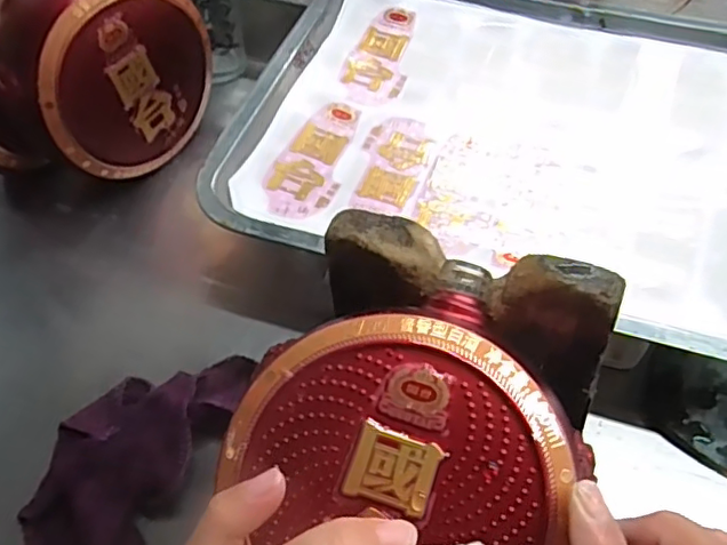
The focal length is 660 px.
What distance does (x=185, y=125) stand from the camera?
1.634 feet

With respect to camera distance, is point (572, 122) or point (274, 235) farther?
point (572, 122)

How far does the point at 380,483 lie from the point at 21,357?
0.297 meters

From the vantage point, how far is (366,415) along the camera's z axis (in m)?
0.236

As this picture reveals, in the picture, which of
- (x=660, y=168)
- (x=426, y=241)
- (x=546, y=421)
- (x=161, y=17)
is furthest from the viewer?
(x=161, y=17)

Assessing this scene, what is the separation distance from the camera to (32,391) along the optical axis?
414 millimetres

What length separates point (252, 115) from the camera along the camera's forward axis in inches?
16.60

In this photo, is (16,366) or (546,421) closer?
(546,421)

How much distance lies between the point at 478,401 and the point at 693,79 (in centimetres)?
30.7

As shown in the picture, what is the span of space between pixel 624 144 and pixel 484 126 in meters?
0.088

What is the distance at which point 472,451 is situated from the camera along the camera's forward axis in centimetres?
22.7

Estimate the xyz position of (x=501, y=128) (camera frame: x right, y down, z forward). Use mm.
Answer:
(88, -91, 421)

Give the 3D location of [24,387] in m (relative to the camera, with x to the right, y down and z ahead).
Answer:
(-0.207, 0.072, 0.414)

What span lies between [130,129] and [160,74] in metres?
0.042

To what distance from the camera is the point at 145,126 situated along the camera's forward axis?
1.541 ft

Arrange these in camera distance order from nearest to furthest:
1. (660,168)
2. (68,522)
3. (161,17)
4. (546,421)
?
(546,421), (68,522), (660,168), (161,17)

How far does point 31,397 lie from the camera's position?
0.411m

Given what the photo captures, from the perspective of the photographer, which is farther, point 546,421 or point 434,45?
point 434,45

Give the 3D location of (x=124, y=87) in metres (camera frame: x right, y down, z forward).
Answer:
(-0.152, -0.117, 0.443)

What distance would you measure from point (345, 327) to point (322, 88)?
0.247 m

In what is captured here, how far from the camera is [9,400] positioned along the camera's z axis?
0.410 m

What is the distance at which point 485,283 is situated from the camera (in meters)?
0.269

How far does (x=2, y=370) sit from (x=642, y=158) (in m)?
0.415
